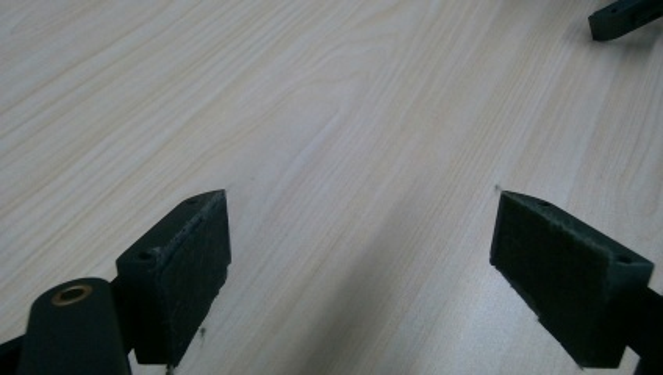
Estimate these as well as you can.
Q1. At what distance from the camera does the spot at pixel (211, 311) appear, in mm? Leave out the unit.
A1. 139

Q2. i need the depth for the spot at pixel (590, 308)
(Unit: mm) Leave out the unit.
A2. 67

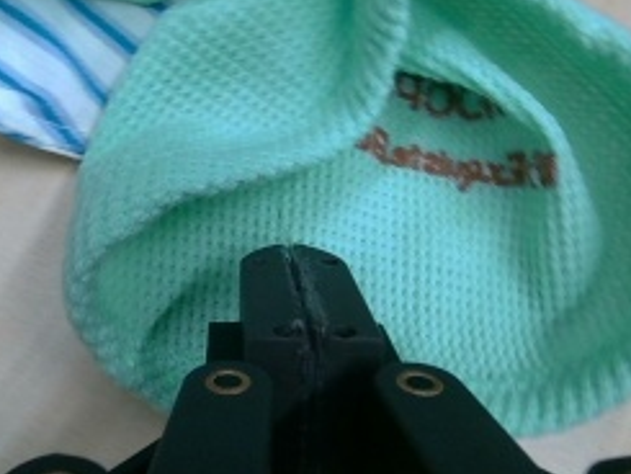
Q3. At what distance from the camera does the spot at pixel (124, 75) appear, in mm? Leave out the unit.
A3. 99

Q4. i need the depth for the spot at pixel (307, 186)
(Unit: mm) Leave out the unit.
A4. 103

